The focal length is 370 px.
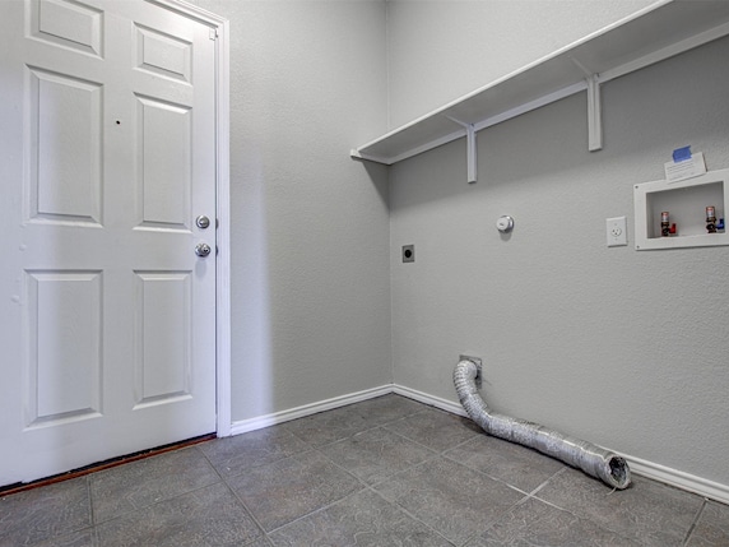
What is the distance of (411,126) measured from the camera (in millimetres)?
2013

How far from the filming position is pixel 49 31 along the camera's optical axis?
1.46m

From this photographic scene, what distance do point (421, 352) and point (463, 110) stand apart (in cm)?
141

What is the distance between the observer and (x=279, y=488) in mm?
1368

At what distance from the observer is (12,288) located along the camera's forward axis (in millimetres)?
1386

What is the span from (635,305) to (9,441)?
2.45 m

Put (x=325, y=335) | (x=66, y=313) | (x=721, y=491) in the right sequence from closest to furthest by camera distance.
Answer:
(x=721, y=491)
(x=66, y=313)
(x=325, y=335)

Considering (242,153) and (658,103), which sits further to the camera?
(242,153)

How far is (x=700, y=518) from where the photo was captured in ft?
3.80

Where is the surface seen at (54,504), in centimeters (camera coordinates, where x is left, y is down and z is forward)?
(108, 80, 129)

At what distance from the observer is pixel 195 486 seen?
1.39 metres

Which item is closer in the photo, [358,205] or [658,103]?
[658,103]

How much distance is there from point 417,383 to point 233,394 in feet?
3.67

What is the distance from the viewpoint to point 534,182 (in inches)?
69.2

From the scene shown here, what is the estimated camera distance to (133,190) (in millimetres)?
1625

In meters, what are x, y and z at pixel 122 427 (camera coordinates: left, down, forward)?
(1.04, 0.66, 1.58)

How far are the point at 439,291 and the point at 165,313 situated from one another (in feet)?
4.80

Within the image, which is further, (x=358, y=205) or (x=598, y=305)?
(x=358, y=205)

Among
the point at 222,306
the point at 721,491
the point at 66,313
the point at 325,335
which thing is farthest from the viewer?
the point at 325,335

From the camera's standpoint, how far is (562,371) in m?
1.67

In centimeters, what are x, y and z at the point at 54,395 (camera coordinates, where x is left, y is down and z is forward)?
(122, 48, 145)

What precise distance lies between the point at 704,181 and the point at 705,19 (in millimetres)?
528

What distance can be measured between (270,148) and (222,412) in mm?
1400
